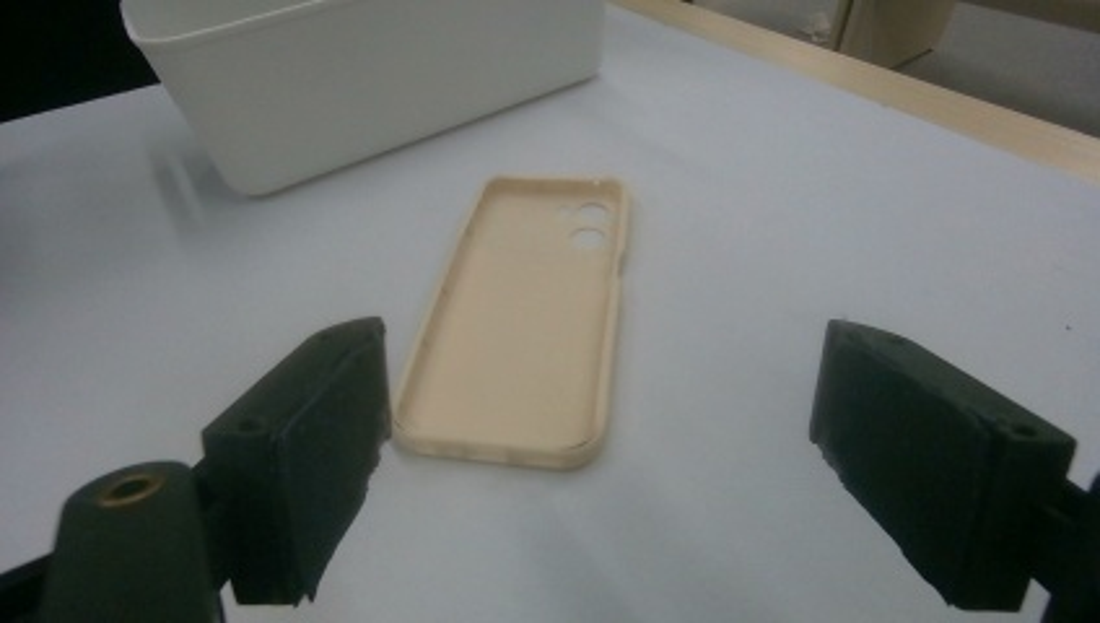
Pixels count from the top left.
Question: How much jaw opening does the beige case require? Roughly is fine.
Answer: 8 centimeters

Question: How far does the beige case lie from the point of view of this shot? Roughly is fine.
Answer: 23 centimeters

